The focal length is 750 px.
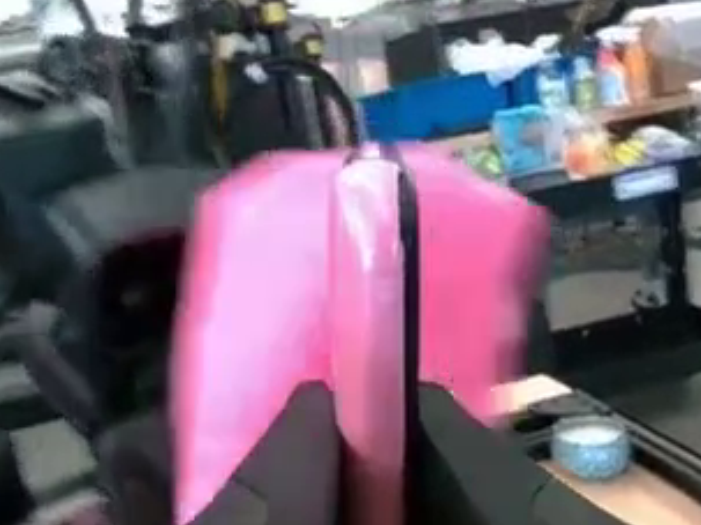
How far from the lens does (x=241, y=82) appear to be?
157.2 centimetres

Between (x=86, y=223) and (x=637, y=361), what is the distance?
2.609 meters

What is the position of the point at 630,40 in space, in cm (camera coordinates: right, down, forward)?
(105.7, -84.3, 294.5)

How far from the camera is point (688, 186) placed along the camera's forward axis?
8.489 feet

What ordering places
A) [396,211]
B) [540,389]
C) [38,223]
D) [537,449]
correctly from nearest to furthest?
[396,211] < [38,223] < [537,449] < [540,389]

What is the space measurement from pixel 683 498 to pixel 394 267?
0.610 meters

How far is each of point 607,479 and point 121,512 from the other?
0.528m

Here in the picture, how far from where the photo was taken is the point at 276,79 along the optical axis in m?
1.566

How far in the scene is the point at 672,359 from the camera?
103.63 inches

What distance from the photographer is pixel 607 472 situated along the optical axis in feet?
2.100

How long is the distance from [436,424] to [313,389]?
0.018 m

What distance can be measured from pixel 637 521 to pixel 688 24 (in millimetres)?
2739

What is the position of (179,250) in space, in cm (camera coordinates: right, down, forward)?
(-5.4, -0.4, 23.2)

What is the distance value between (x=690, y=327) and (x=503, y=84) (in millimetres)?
1126

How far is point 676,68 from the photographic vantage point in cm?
289.4

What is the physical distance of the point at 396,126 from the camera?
2.838 m

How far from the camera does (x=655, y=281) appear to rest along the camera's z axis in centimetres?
316.4

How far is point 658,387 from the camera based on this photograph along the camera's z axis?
113.80 inches

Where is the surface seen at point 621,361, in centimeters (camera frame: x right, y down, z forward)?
(91.2, 34.0, 259.0)

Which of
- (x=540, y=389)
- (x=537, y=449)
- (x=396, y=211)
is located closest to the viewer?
(x=396, y=211)

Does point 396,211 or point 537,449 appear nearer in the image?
point 396,211

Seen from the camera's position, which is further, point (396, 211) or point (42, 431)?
point (42, 431)

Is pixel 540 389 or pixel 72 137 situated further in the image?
pixel 540 389
